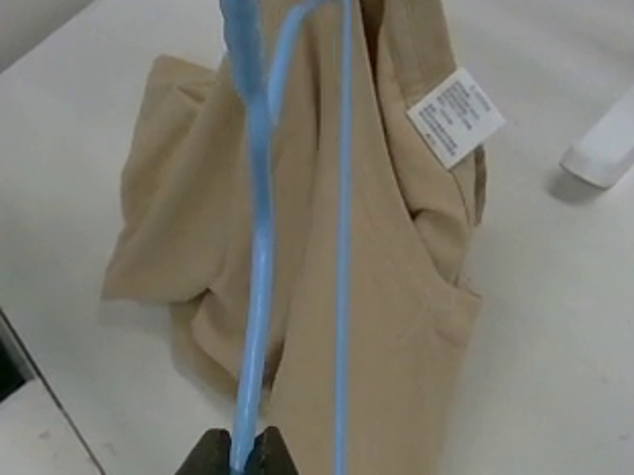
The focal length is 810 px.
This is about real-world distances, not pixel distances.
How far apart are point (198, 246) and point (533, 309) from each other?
203mm

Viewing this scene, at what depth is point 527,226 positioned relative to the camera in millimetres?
519

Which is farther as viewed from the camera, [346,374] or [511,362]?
[511,362]

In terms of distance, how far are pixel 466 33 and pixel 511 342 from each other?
0.889 ft

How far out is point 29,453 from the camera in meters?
0.526

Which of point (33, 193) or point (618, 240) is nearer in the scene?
point (618, 240)

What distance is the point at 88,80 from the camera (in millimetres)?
755

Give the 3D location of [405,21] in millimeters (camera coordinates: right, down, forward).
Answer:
(36, -87, 342)

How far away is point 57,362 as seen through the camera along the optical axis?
0.568 meters

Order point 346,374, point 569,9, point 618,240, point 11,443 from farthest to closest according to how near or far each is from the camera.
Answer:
point 569,9 → point 11,443 → point 618,240 → point 346,374

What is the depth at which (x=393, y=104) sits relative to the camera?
0.353 m

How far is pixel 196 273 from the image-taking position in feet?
1.609

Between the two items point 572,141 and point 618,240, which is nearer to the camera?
point 618,240

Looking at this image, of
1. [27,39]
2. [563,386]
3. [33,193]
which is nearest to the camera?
[563,386]

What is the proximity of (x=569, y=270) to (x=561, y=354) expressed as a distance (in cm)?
5.7

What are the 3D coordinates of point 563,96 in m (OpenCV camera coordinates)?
(0.168, -0.095, 0.572)

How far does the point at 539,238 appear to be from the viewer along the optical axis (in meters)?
0.511

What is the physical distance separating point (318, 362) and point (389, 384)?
1.51 inches

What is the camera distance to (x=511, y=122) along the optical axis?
573mm

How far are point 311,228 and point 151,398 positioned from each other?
8.79 inches

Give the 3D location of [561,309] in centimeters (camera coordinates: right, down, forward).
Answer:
(14.3, 4.3, 47.7)

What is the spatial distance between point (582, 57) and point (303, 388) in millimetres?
346

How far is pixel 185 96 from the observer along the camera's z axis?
648 millimetres
